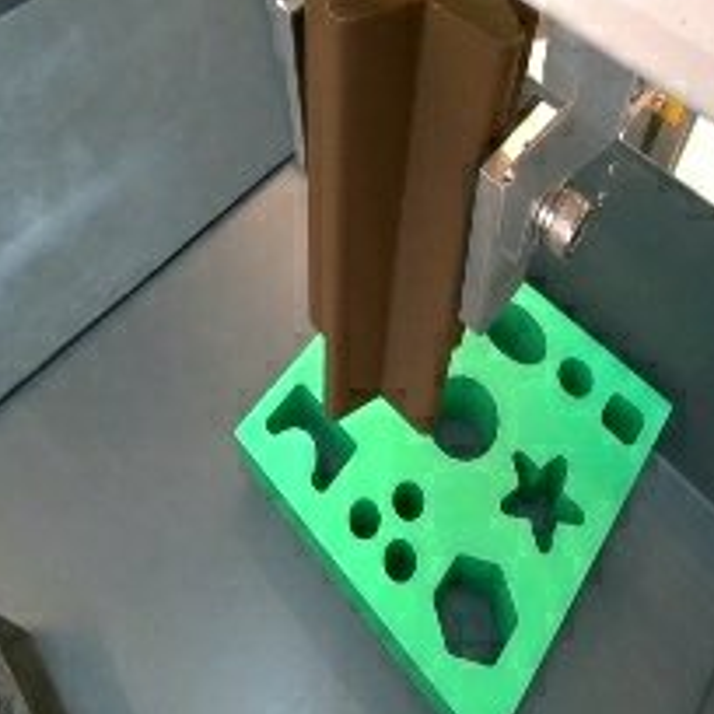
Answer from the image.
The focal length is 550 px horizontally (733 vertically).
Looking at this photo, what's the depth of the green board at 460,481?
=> 385 millimetres.
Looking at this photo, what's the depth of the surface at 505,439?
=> 397 millimetres.
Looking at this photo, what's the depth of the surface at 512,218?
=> 113 millimetres.
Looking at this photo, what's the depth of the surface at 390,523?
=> 374 millimetres.
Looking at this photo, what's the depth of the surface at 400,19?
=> 104 millimetres.
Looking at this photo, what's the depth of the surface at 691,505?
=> 424 millimetres.
